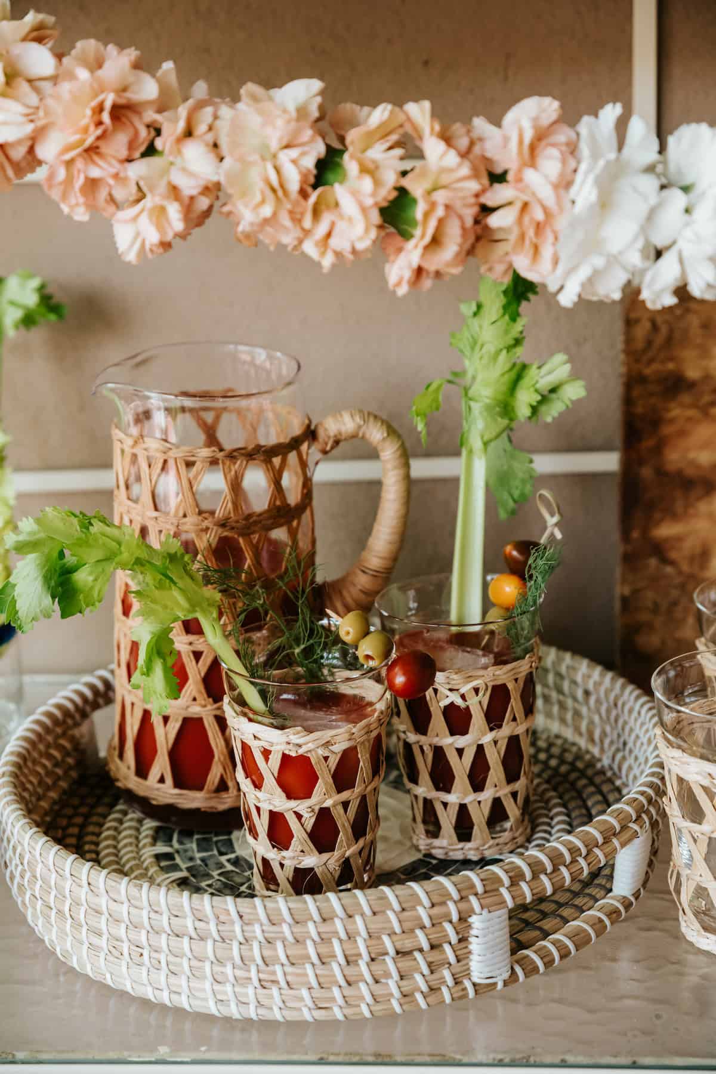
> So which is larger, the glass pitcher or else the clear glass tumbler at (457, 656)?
the glass pitcher
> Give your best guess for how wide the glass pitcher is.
12.5cm
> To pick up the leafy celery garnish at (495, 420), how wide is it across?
6.1cm
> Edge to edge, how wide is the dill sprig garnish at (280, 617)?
4.6cm
